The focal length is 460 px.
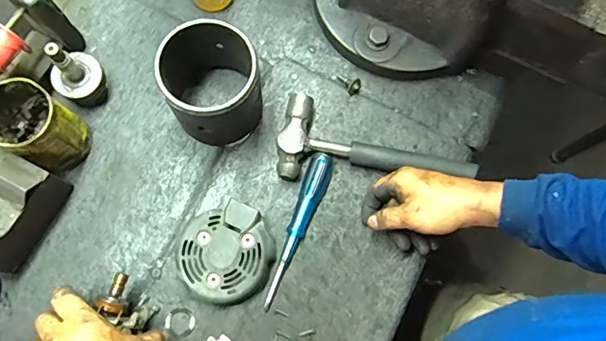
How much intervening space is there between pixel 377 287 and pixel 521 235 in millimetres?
176

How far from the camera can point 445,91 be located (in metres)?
0.610

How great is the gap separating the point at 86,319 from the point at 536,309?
39.5 cm

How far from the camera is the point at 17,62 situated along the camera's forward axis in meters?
0.563

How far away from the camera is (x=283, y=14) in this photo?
643 millimetres

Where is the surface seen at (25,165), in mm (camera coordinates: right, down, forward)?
(-303, -5, 501)

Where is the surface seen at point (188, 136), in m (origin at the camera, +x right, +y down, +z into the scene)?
(-0.147, -0.044, 0.589)

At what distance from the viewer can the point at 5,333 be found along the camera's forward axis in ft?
1.739

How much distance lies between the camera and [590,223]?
0.425m

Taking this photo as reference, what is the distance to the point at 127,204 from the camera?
569 millimetres

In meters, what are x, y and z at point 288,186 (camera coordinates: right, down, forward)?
(-0.019, 0.020, 0.583)

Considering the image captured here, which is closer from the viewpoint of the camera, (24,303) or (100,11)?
(24,303)

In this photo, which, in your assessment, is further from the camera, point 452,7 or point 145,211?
point 145,211

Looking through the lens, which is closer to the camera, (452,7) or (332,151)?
(452,7)

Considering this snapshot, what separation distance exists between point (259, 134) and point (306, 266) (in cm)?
18.0

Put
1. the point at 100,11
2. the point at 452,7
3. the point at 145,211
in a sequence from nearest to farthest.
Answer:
the point at 452,7, the point at 145,211, the point at 100,11

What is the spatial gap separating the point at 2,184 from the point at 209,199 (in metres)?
0.221

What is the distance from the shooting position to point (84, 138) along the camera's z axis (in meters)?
0.561

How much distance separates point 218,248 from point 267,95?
0.212 meters

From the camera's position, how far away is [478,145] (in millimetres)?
597

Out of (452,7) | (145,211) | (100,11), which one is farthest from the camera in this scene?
(100,11)

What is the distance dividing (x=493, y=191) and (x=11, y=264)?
1.786ft

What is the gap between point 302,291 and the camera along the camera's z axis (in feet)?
1.836
